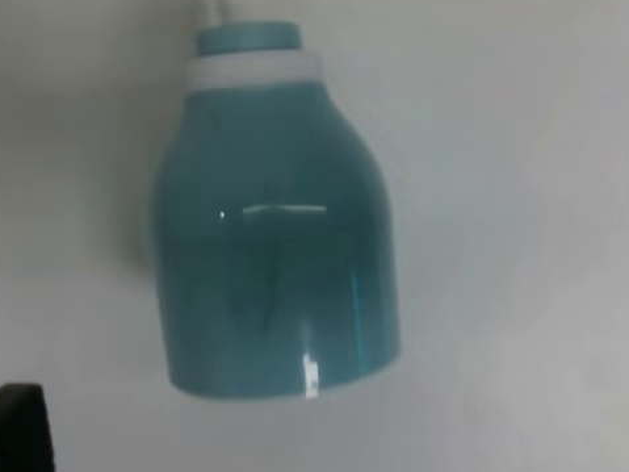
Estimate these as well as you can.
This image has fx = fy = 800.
Between the rounded teal plastic pencil sharpener near (x=272, y=262) and the point at (x=247, y=20), the greater distance from the camera belongs to the point at (x=247, y=20).
In this image, the depth of the point at (x=490, y=138) is roughly 10.6 inches.
The distance from the camera to the point at (x=255, y=180) is 7.1 inches.
The actual distance between the rounded teal plastic pencil sharpener near (x=272, y=262) and the point at (x=578, y=356) is close to 5.7 inches.
The segment joining the point at (x=152, y=26) and the point at (x=407, y=299) has a length of 4.8 inches.
The distance between the lens and the point at (x=407, y=299) is 10.7 inches.
The distance between the lens and the point at (x=536, y=137) is 10.6 inches.
